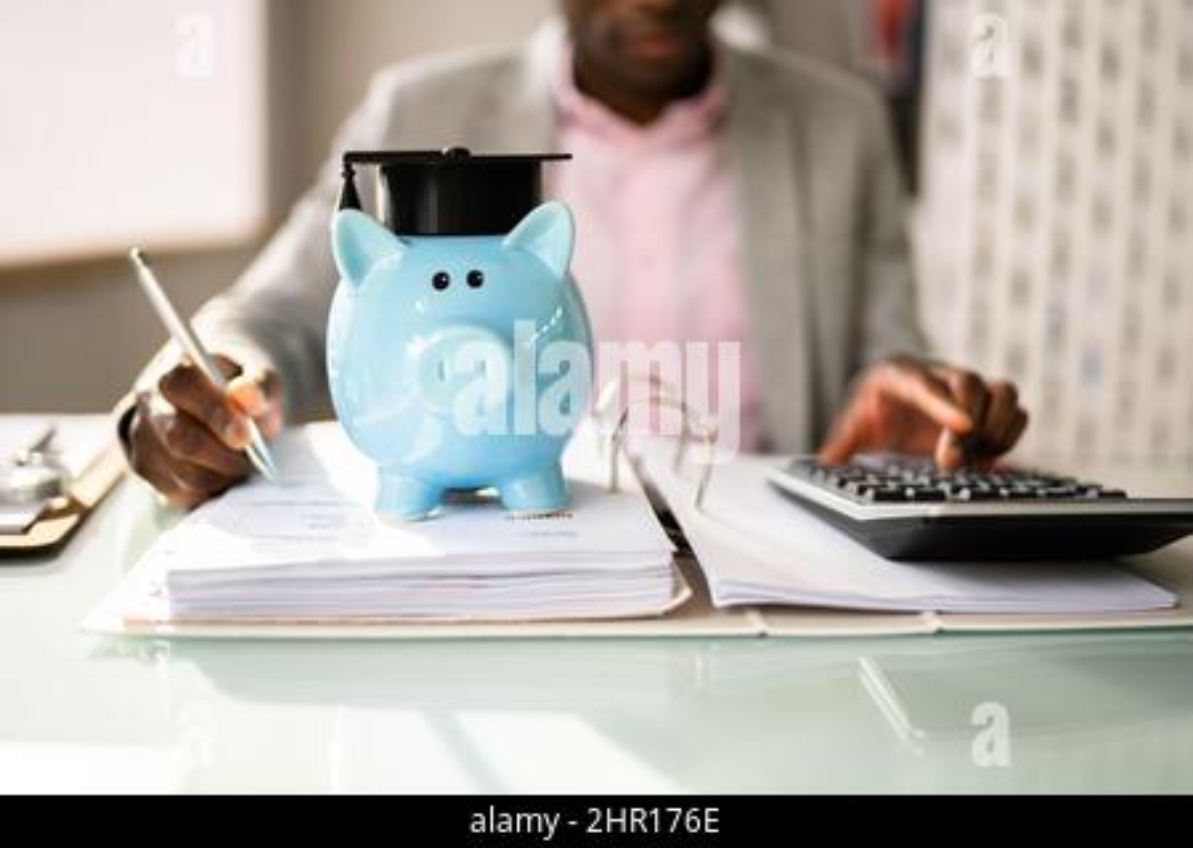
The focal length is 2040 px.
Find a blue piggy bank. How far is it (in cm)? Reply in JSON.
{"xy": [459, 359], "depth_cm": 90.2}
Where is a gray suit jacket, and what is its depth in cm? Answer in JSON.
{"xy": [780, 210], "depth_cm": 175.3}
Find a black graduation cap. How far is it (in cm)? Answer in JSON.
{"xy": [452, 189], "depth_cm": 92.2}
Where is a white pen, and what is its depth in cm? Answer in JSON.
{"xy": [197, 353], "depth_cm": 100.4}
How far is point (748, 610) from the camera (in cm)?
90.4
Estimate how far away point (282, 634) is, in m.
0.870
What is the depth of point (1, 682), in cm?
83.0
